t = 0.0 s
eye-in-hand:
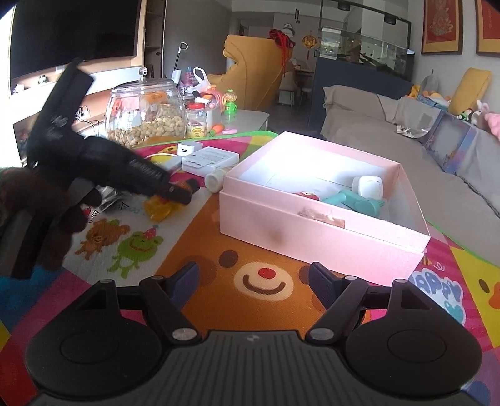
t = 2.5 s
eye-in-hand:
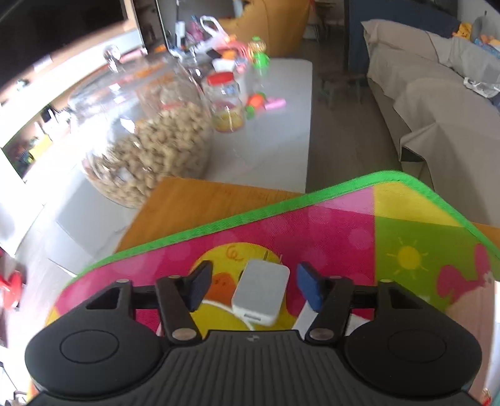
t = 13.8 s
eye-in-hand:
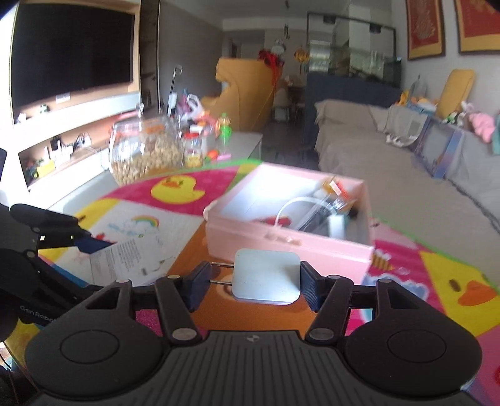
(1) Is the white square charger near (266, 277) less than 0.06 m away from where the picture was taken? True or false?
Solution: False.
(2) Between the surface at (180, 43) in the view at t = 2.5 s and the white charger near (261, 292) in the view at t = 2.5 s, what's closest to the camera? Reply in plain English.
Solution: The white charger near (261, 292) in the view at t = 2.5 s is nearer the lens.
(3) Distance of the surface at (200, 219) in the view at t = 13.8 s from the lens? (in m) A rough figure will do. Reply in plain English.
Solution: Maybe 0.39 m.
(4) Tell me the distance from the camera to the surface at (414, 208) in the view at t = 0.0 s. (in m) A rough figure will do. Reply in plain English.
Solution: 0.21 m from the camera.
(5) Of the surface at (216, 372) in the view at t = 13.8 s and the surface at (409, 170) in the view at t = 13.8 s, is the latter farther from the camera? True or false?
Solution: True.
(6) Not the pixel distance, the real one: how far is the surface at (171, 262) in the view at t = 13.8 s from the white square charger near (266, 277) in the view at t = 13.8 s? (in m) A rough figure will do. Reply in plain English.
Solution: 0.21 m
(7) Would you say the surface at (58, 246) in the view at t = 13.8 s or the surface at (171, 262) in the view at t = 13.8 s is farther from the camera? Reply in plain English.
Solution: The surface at (171, 262) in the view at t = 13.8 s is further away.
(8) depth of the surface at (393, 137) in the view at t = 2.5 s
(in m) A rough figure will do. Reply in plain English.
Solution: 1.01 m.
